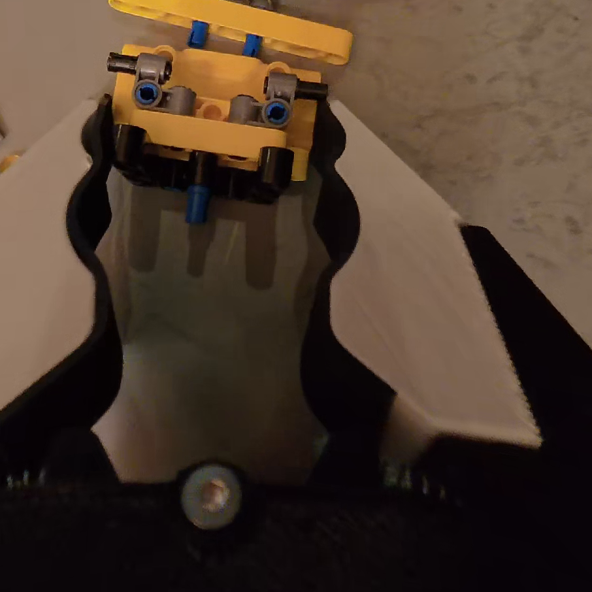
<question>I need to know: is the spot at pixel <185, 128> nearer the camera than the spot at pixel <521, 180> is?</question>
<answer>Yes</answer>
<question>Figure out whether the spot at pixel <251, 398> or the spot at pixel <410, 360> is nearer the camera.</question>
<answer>That would be the spot at pixel <410, 360>.</answer>
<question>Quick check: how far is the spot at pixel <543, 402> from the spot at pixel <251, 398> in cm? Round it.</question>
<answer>Approximately 9 cm.</answer>
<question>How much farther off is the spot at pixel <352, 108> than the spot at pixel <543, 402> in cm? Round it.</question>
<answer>7 cm.</answer>
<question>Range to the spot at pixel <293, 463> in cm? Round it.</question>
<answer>15 cm from the camera.</answer>
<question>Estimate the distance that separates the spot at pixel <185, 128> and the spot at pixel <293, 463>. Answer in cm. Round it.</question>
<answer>About 9 cm.</answer>
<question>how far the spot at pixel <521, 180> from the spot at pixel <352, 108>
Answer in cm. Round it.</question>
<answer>approx 5 cm</answer>
